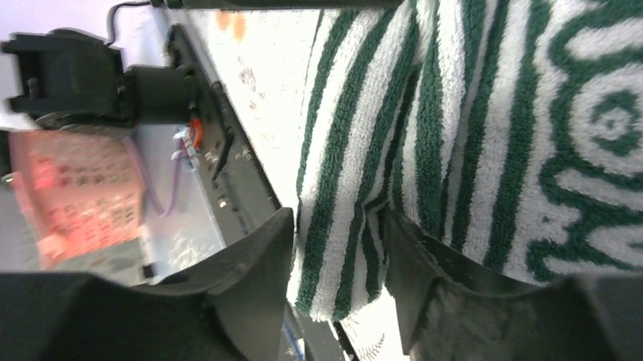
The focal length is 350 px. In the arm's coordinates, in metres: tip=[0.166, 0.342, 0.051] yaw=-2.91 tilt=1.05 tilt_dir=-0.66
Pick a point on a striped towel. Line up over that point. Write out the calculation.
Striped towel: pixel (490, 101)
Going straight down, the gripper lands at: (339, 213)
Offset right in the image: about 0.051 m
Offset up in the image: about 0.047 m
Image right, in the arm's axes = (cos(yaw), sin(yaw)) = (cos(-2.91), sin(-2.91)) = (-0.973, -0.230)
Image up, in the arm's axes = (-sin(yaw), cos(yaw)) = (0.230, -0.973)
Move = offset right * image right + offset up * image up = 0.051 * (-0.973, -0.230) + 0.047 * (0.230, -0.973) = (-0.039, -0.057) m
New position = tip + move = (0.166, 0.342) + (-0.039, -0.057) = (0.127, 0.285) m
Length of the move = sqrt((-0.039)^2 + (-0.057)^2) = 0.069 m
Lined up before moving (within 0.02 m)? 0.069 >= 0.02, so no
